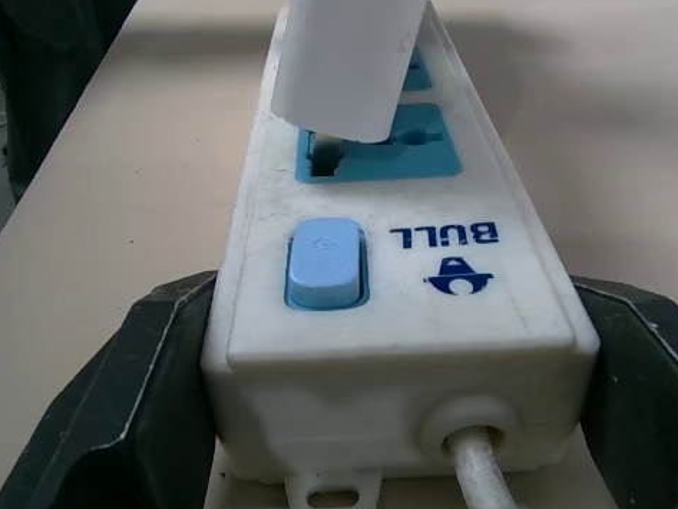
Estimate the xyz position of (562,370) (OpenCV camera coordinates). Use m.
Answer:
(0.030, 0.015, 0.075)

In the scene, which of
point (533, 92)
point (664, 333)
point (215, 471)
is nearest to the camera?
point (664, 333)

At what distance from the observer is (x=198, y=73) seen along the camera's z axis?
22.9cm

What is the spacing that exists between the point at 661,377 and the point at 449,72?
3.65 inches

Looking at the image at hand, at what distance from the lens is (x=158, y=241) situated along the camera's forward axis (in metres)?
0.146

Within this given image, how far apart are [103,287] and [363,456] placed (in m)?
0.081

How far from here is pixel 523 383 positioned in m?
0.076

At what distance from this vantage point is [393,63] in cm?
8.6

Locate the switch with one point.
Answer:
(324, 263)

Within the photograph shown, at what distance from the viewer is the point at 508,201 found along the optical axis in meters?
0.095

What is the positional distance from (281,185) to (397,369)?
0.134ft

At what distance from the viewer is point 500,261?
0.085 meters

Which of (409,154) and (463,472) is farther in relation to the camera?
(409,154)

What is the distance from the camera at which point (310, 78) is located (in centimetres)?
8.7

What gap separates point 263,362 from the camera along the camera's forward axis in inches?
2.90

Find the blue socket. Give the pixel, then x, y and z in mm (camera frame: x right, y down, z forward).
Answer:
[380, 157], at (8, -19, 107)

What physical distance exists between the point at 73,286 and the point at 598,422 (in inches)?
4.49

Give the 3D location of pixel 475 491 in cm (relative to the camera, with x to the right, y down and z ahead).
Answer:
(1.7, 3.0, 7.2)

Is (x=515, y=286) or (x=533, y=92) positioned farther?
(x=533, y=92)

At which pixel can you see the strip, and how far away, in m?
[394, 286], 0.082 m
